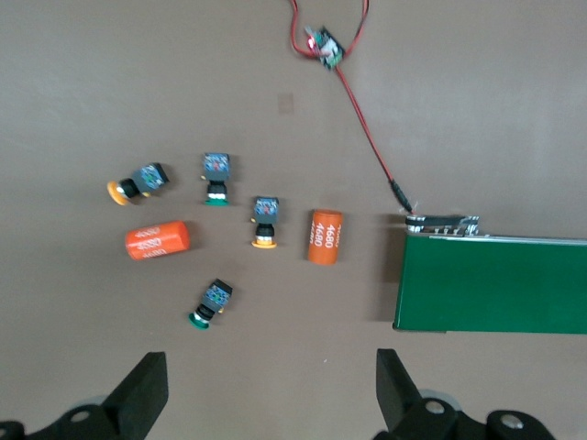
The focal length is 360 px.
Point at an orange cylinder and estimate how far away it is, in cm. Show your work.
Position in the image: (158, 240)
Opposite edges: (126, 247), (188, 234)
Apparent span = sqrt((188 - 126)**2 + (247 - 234)**2) = 63 px
True span ~ 9.1 cm
Depth = focal length * true span / apparent span = 360 * 9.1 / 63 = 52.0 cm
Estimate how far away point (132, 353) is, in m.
0.60
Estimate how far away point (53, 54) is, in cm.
49.8
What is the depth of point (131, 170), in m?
0.54
